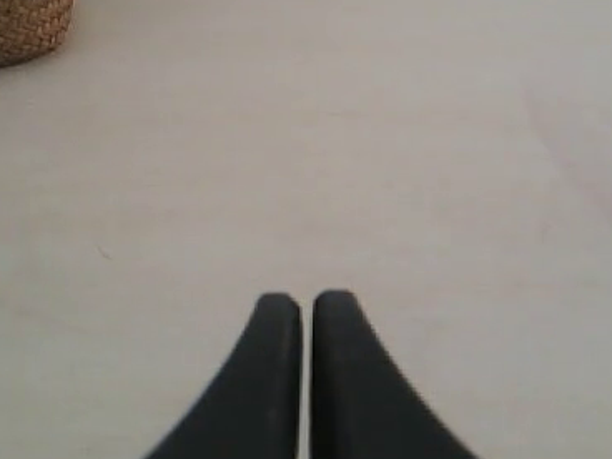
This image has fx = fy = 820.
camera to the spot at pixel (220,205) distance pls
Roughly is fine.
About 419 millimeters from the camera.

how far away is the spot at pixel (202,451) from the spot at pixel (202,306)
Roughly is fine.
They're about 292 millimeters apart.

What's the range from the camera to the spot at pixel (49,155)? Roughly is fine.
About 457 millimeters from the camera.

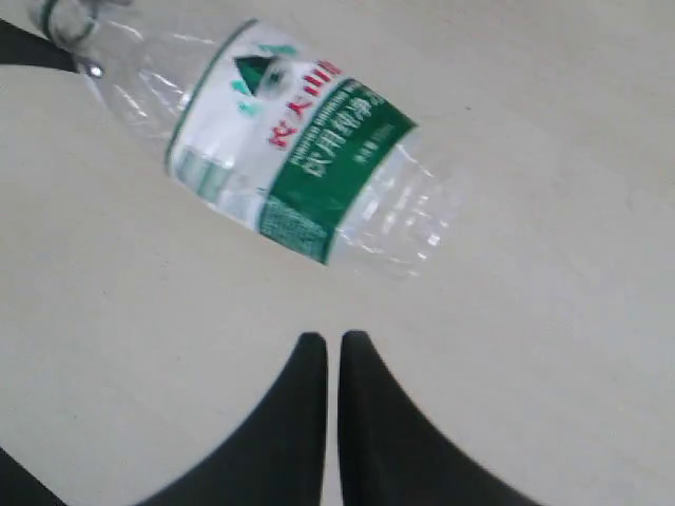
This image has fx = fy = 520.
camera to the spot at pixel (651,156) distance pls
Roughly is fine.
About 274 millimeters from the camera.

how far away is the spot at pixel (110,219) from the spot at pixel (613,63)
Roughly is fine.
They're about 307 millimeters apart.

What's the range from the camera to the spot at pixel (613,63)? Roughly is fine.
About 277 millimeters from the camera.

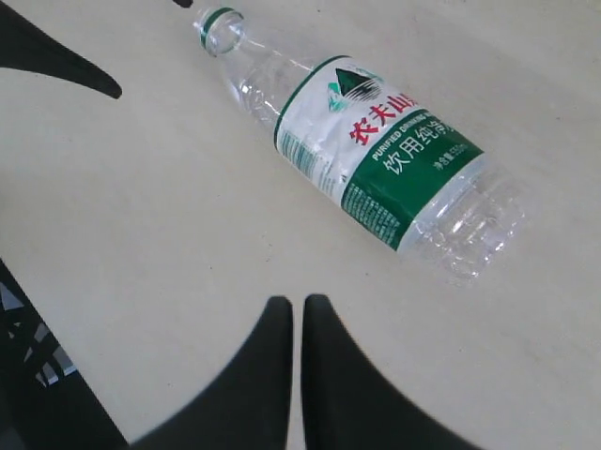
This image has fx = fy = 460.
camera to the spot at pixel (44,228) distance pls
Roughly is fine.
About 379 millimeters from the camera.

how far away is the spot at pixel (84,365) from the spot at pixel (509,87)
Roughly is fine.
They're about 340 millimeters apart.

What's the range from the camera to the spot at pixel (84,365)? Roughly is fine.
About 343 millimeters from the camera.

